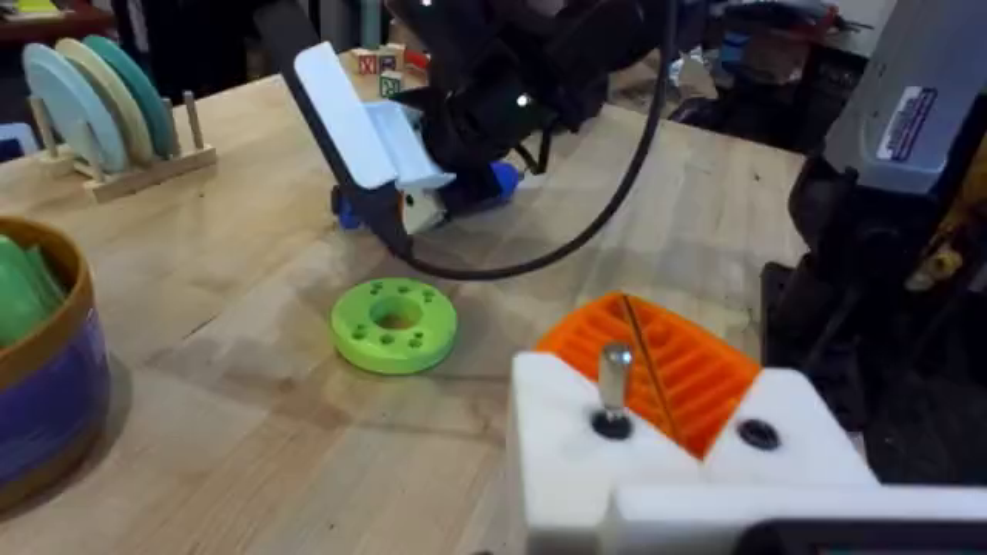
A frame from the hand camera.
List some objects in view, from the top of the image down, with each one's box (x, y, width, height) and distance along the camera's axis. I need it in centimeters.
1. colored plate: [83, 35, 90, 122], 49.3 cm
2. colored plate: [56, 39, 98, 126], 47.1 cm
3. colored plate: [23, 43, 105, 130], 46.5 cm
4. wooden letter block: [355, 49, 23, 27], 87.3 cm
5. wooden letter block: [379, 71, 24, 26], 80.2 cm
6. purple and brown pot: [0, 217, 109, 293], 25.5 cm
7. green plastic object: [330, 278, 126, 97], 41.3 cm

